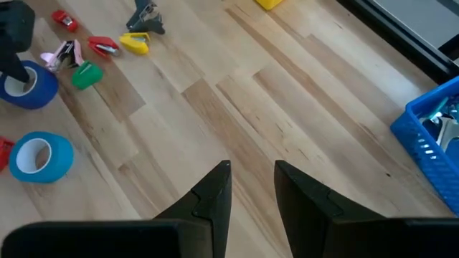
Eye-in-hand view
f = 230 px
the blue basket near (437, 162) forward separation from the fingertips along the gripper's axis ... 4.8 in
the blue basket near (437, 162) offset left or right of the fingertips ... Right 8.1 in
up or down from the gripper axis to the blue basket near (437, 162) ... Down
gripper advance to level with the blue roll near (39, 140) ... 6.5 in
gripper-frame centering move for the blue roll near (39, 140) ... Left 10.0 in; down 2.2 in
